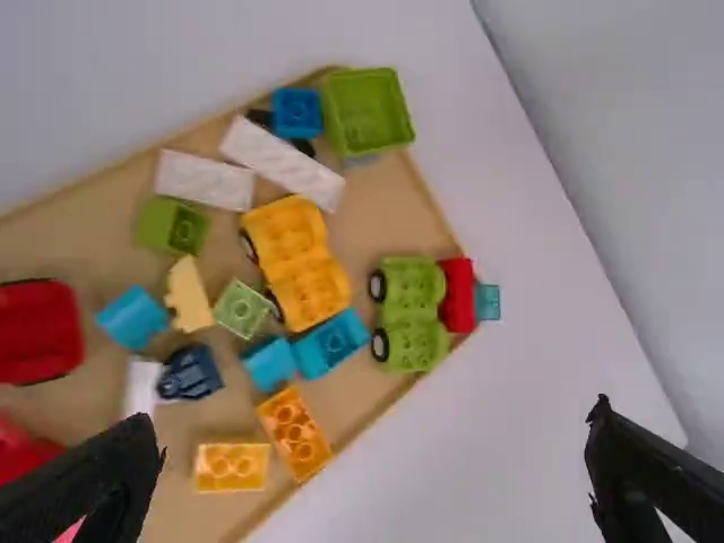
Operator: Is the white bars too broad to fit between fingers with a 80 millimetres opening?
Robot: no
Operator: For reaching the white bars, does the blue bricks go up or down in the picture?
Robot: up
